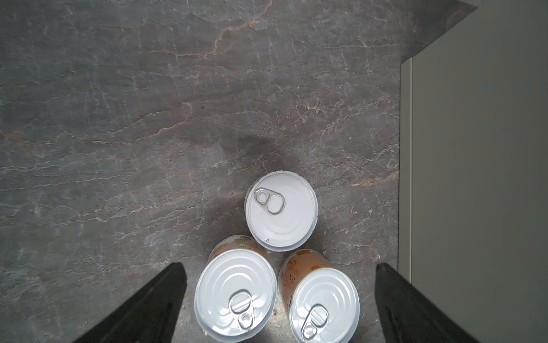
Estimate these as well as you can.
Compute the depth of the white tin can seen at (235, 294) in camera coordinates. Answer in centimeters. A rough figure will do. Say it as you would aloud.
Eighteen centimetres.
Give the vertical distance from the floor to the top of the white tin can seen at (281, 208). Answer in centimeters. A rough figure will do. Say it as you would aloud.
Six centimetres.
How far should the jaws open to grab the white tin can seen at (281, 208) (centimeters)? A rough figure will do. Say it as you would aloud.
Eight centimetres.
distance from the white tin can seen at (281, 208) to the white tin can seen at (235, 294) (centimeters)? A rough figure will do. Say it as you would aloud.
Nine centimetres.
